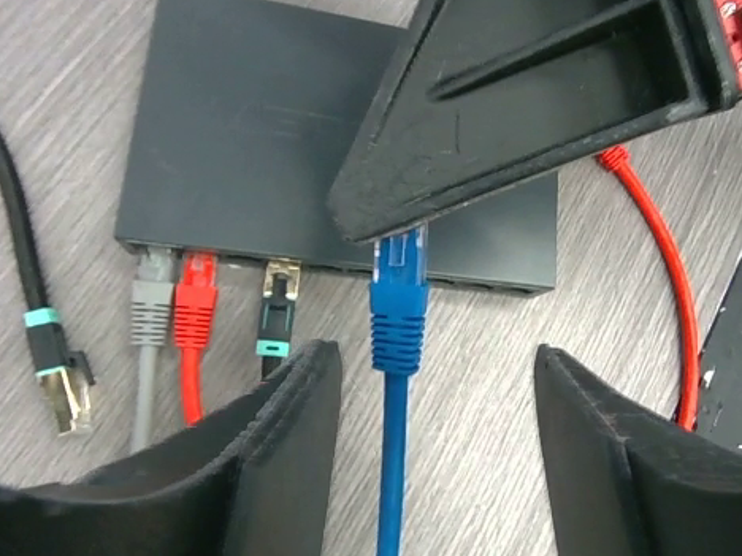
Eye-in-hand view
(1) Is the gripper going to be short of the red plug near (x=194, y=298) even after moving 0.12 m in the direction it points?
Solution: No
(2) Which is in closer range of the fingertips, the blue plug near (x=400, y=281) or the switch near (x=260, y=106)?
Solution: The blue plug
(3) tcp to the loose gold-tipped plug near (x=57, y=384) along the approach axis, how far
Roughly is fine.
Solution: 0.02 m
(4) Does the grey plug near (x=149, y=304) appear on the left or right relative to the tool tip?
Solution: Left
(5) How much do the fingers need to go left or right to get in line with the black plug near (x=276, y=319)? Roughly is fine.
Solution: Left by 0.06 m
(6) Give the horizontal offset in the image from the fingertips to the red plug near (x=194, y=298). Roughly is fine.
Solution: Left by 0.08 m
